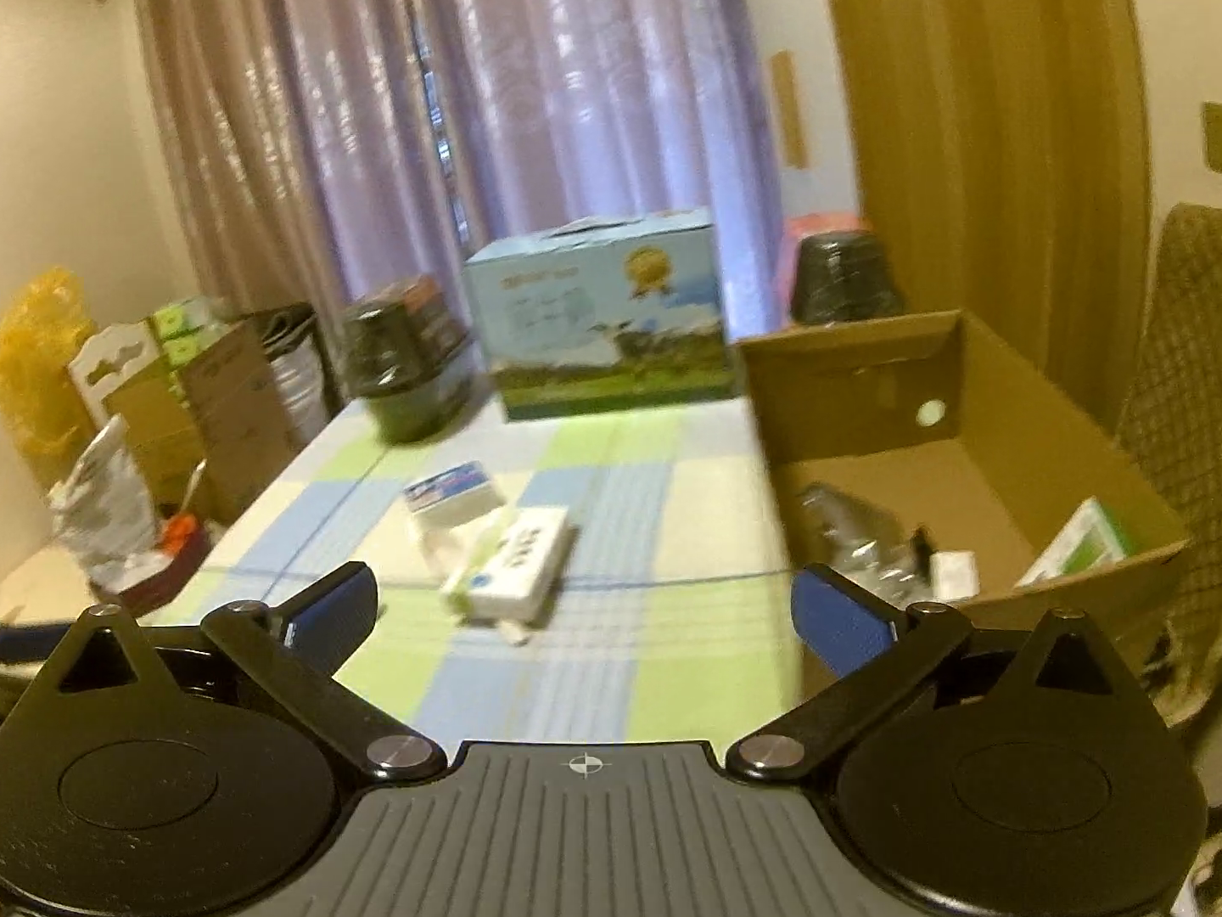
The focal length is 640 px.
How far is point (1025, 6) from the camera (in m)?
0.56
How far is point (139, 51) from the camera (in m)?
1.53
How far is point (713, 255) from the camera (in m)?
0.64
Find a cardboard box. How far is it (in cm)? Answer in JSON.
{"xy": [588, 313], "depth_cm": 69.1}
